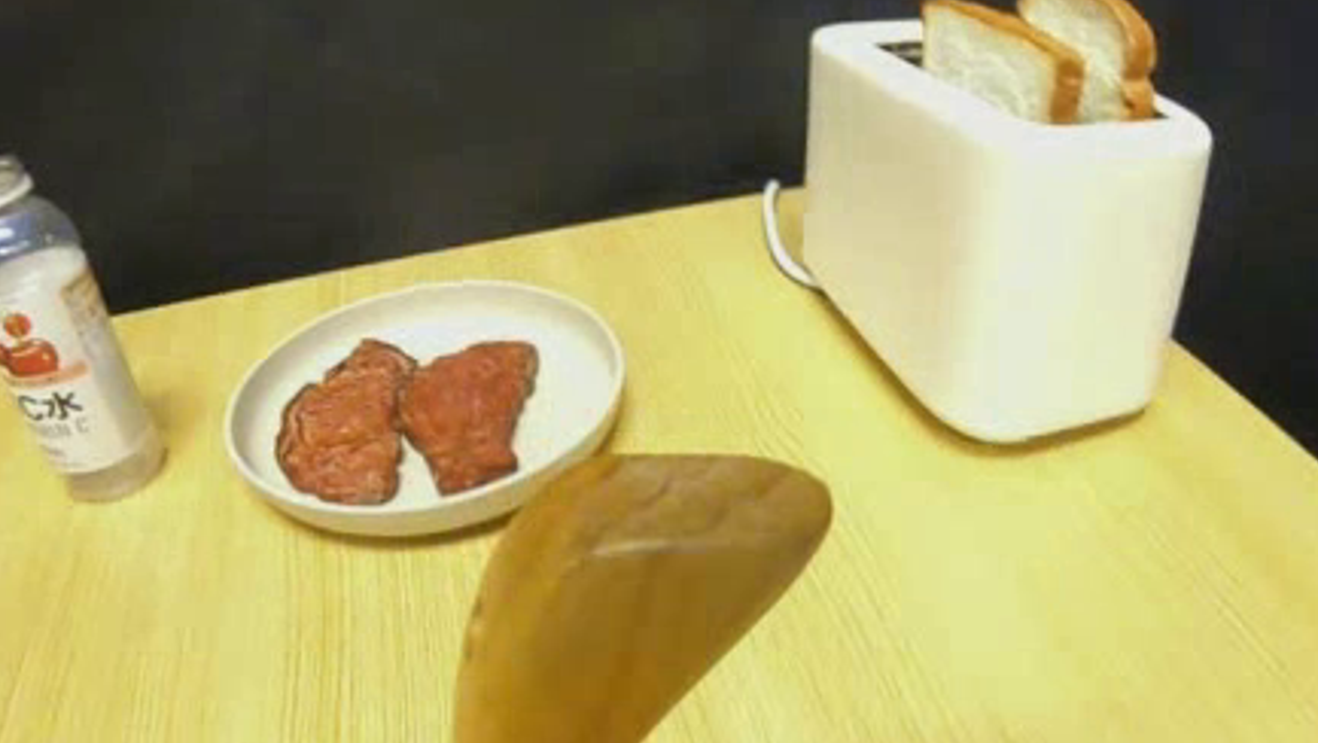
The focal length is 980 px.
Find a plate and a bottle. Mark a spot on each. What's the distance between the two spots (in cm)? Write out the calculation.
Plate: at (436, 315), depth ≈ 53.4 cm
Bottle: at (31, 293), depth ≈ 40.0 cm
Offset in the image plane ≈ 17.3 cm
Depth offset = 53.4 - 40.0 = 13.4 cm
Total distance = √(offset in the image plane² + depth offset²) = √(17.3² + 13.4²) = 21.9 cm
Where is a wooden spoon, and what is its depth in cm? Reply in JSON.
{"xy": [652, 552], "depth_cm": 9.2}
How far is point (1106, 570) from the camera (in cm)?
31.9
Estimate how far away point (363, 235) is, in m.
0.663
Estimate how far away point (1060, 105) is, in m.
0.321
